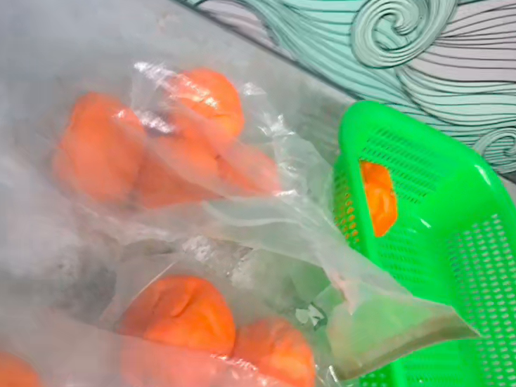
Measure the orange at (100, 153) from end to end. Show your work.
Actual size: about 6.2 cm
Edge pixels: (84, 194), (120, 103)
Apparent size = sqrt((120 - 84)^2 + (194 - 103)^2) = 98 px
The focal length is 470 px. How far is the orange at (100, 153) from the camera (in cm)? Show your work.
Depth = focal length * actual size / apparent size = 470 * 6.2 / 98 = 29.7 cm
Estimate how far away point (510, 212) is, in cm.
54.1
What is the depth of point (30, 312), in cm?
29.7
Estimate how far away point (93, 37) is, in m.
0.41
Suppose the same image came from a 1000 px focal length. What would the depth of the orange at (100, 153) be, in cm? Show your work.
Depth = focal length * actual size / apparent size = 1000 * 6.2 / 98 = 63.3 cm
